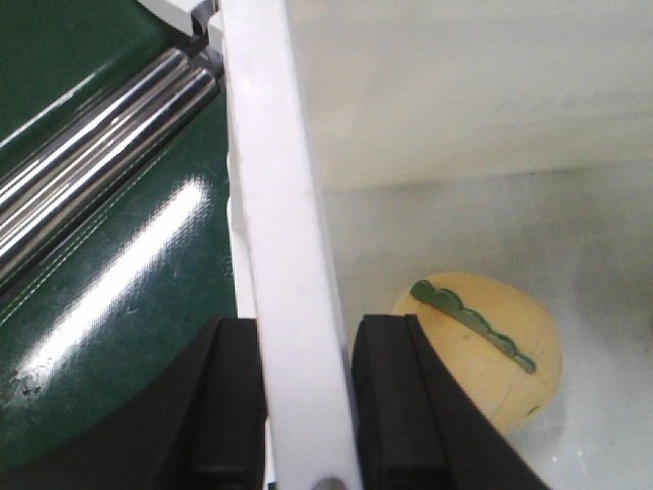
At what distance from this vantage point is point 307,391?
0.082 meters

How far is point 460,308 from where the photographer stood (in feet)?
0.798

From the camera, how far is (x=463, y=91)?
23.0 centimetres

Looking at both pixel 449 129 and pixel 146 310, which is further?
pixel 146 310

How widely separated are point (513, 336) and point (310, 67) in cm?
15.5

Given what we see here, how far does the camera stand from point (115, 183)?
1.493 feet

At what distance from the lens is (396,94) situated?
22.3 centimetres

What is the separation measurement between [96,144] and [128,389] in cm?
22.7

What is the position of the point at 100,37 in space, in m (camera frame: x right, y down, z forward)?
(-0.221, -0.193, 0.526)

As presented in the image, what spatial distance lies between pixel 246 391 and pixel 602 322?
0.330 metres

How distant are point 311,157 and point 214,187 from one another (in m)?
0.358

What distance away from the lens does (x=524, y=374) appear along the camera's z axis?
232mm

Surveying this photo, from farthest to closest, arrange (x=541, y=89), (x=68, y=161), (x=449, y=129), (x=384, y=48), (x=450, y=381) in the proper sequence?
1. (x=68, y=161)
2. (x=449, y=129)
3. (x=541, y=89)
4. (x=384, y=48)
5. (x=450, y=381)

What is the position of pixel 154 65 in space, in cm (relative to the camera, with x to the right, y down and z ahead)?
(-16.3, -16.1, 51.9)

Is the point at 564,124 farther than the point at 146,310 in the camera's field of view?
No

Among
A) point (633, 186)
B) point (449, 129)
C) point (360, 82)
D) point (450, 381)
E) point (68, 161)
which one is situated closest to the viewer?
point (450, 381)

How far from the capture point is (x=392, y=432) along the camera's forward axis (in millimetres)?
73

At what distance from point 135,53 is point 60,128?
111mm

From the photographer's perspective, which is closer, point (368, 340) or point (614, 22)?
point (368, 340)

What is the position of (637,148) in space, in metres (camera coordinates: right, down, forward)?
(0.223, -0.051, 0.350)

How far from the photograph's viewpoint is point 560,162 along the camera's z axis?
0.361 metres

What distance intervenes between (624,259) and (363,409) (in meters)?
0.346

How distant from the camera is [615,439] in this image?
30.6cm
